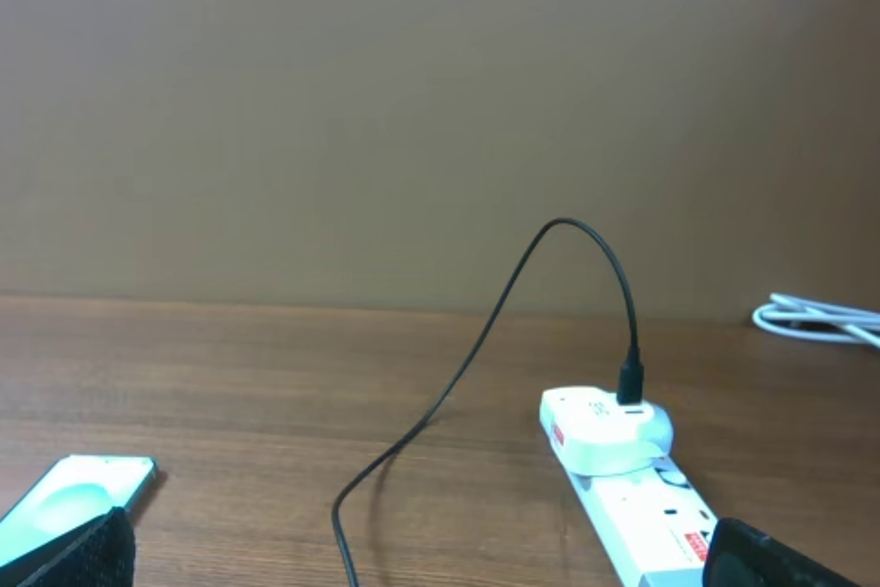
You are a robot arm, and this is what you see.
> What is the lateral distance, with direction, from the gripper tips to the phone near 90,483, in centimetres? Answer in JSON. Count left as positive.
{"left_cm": 20.9}
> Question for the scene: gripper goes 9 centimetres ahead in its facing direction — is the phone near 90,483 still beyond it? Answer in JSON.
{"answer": true}
